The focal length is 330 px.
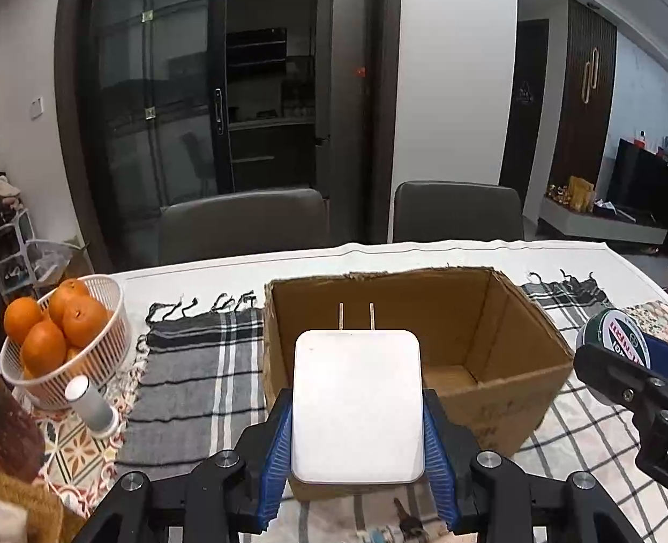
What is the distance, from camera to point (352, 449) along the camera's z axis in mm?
89

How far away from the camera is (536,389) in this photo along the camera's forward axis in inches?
7.40

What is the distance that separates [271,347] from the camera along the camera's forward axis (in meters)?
0.23

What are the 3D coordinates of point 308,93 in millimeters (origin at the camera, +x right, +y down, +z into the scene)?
(-289, -1887, 3117)

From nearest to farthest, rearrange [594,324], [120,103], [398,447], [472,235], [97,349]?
[398,447] → [594,324] → [97,349] → [472,235] → [120,103]

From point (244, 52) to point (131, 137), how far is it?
85.80 inches

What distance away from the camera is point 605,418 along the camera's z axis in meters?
0.29

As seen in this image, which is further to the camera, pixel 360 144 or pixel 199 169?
pixel 360 144

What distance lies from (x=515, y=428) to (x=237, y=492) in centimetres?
24.3

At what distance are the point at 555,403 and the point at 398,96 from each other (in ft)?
4.29

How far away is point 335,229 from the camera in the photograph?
1.81 m

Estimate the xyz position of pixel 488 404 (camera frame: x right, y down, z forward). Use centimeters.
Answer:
(10.1, 8.5, 18.5)

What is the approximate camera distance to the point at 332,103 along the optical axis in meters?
1.45

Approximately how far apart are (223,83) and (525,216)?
2.77 meters

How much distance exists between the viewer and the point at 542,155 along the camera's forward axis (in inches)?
94.02

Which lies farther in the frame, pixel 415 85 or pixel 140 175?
pixel 140 175

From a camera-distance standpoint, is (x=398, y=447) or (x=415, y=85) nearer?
(x=398, y=447)

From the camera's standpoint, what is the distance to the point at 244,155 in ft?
10.13

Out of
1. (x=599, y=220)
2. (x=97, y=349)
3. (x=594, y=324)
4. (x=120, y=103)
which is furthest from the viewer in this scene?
(x=599, y=220)

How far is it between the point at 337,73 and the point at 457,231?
110.2cm

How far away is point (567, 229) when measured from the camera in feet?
7.02

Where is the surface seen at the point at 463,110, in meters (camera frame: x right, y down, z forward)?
(0.570, -0.762, 1.306)

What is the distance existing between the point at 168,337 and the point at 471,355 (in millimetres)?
423
